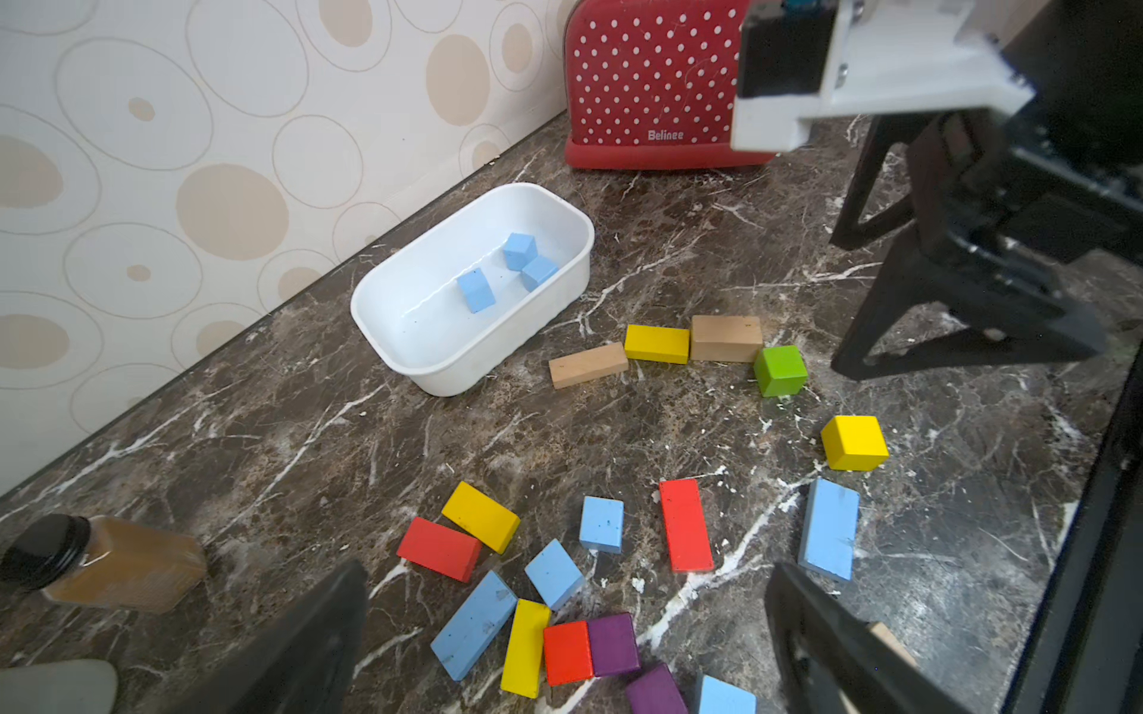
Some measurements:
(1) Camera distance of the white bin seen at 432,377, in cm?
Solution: 35.4
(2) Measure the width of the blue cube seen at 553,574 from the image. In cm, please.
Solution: 3.0
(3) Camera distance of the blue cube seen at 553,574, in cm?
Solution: 27.9
